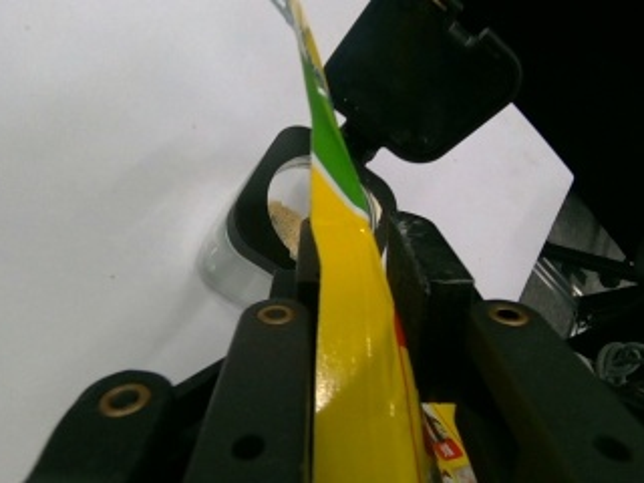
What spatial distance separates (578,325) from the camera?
1.36 m

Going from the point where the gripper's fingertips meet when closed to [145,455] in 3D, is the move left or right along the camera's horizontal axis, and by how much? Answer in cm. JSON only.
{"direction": "left", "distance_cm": 3.0}

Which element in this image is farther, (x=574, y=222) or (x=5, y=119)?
(x=574, y=222)

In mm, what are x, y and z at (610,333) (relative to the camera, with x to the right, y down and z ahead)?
(290, 92, 438)

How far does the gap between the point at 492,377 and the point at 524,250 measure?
1.174 ft

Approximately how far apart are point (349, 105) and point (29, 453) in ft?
0.72

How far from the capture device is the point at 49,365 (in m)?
0.21

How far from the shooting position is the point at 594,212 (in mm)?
1329

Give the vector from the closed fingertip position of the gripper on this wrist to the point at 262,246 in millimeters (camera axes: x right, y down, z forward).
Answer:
(-35, 0, 79)

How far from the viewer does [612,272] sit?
1.28m

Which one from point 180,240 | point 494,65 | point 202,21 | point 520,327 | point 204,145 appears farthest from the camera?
point 202,21

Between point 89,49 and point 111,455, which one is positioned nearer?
point 111,455

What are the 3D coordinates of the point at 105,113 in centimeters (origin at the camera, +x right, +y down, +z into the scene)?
(-12.8, -7.6, 25.7)

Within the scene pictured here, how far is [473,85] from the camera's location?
0.19 meters

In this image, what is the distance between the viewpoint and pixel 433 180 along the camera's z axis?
364 mm

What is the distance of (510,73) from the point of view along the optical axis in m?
0.18

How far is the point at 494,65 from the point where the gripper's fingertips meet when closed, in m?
0.12

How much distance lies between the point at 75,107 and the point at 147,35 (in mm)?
73

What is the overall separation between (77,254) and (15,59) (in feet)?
0.39

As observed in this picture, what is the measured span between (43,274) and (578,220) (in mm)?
1641

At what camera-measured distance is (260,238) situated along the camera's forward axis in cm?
19.1

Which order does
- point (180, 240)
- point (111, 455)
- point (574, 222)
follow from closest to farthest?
point (111, 455) → point (180, 240) → point (574, 222)

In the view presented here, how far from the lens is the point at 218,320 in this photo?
25.2 cm

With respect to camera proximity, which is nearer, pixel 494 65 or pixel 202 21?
pixel 494 65

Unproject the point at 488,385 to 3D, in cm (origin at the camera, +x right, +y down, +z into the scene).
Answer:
(2.5, 2.2, 6.6)

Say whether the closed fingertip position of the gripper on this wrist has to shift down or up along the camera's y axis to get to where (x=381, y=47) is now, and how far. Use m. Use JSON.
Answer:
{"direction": "up", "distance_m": 0.086}

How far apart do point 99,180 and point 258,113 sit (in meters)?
0.12
